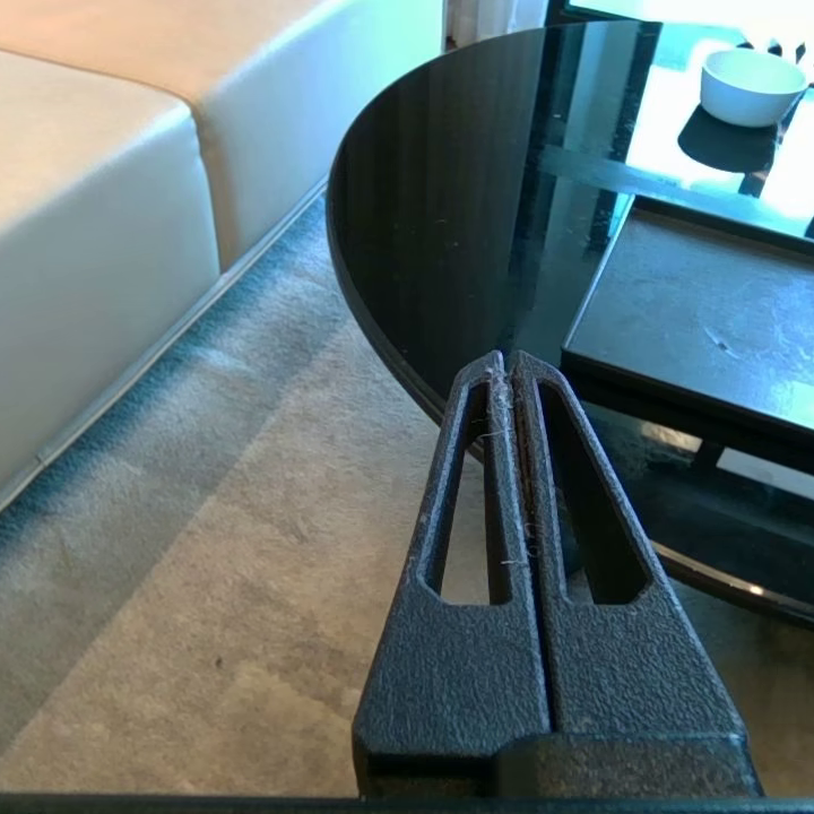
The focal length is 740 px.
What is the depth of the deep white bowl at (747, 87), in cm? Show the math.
Physical span ≈ 10.5 cm
Endpoints: (701, 79), (797, 97)
Apparent span = √((797 − 701)² + (97 − 79)²) = 98 px
Depth = focal length × physical span ÷ apparent span = 740 × 10.5 ÷ 98 = 79.3 cm
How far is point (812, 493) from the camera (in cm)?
46.9
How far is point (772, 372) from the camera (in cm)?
53.8
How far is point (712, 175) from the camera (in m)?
0.748
